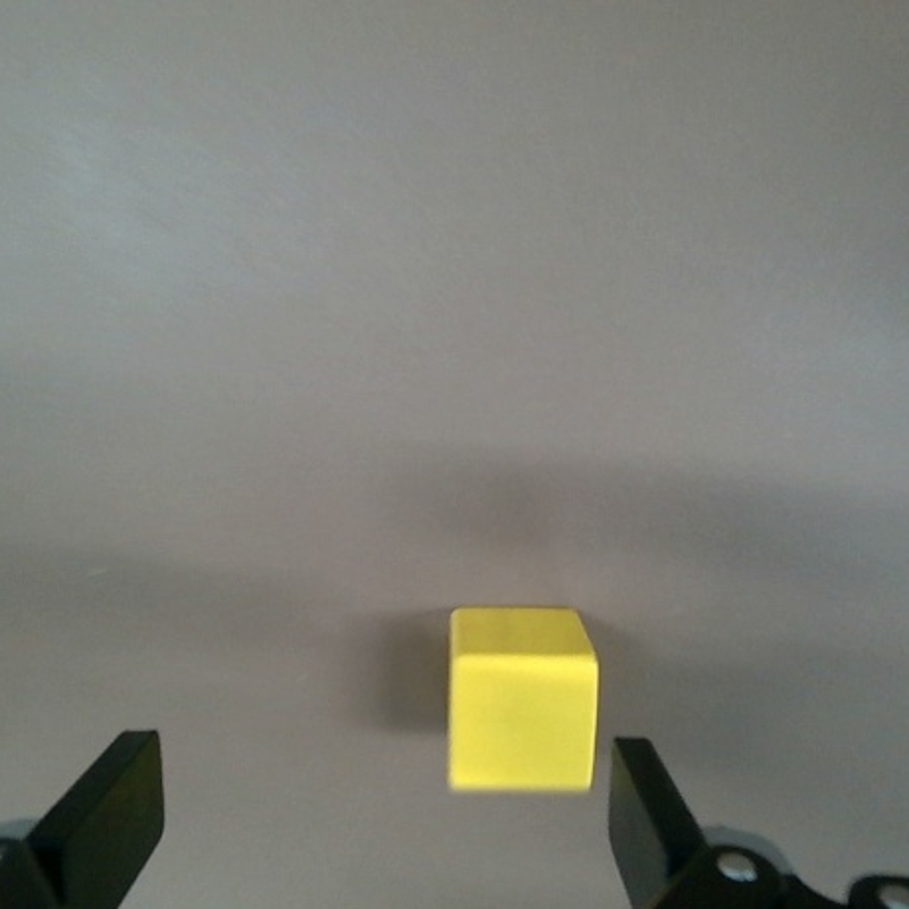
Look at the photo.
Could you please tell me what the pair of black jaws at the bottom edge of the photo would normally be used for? Gripping and picking up objects
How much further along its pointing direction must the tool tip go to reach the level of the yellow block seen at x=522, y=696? 9.0 cm.
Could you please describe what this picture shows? A yellow block sits on a plain grey surface, with the black fingers of a gripper visible at the bottom left and bottom right.
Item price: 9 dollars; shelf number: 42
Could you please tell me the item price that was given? 9 dollars
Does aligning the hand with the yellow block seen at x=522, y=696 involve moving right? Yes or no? Yes.
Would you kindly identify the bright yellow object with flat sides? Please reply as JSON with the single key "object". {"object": "block"}
